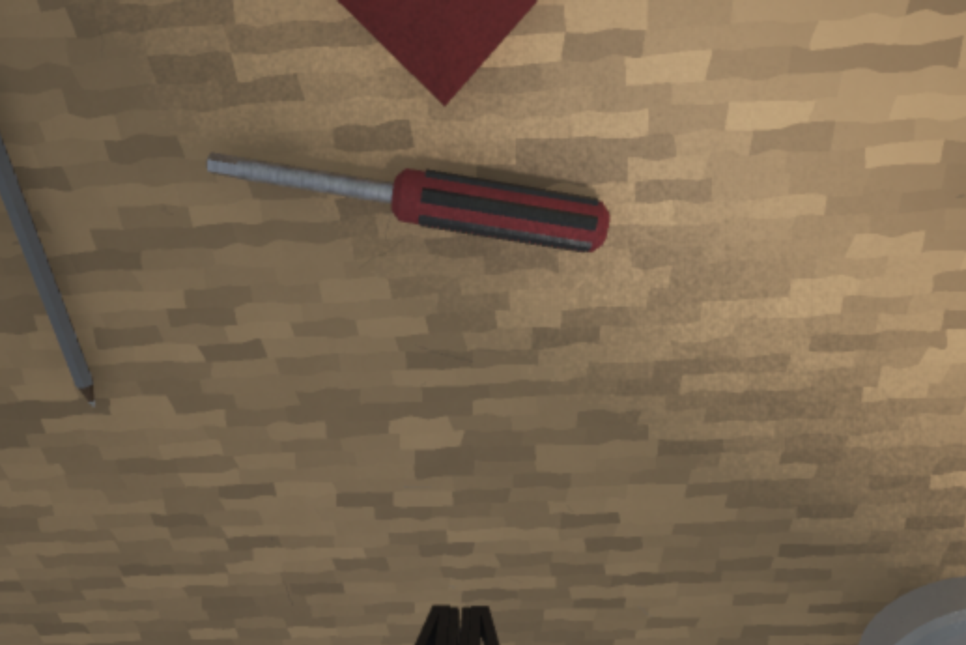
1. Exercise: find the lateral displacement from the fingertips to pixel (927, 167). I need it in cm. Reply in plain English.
15.6 cm right, roughly.
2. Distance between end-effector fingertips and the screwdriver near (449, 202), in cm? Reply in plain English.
My estimate: 12.8 cm.
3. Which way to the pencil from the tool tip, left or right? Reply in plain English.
The pencil? left.
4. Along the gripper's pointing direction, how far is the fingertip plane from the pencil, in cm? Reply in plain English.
Approx. 12.2 cm.
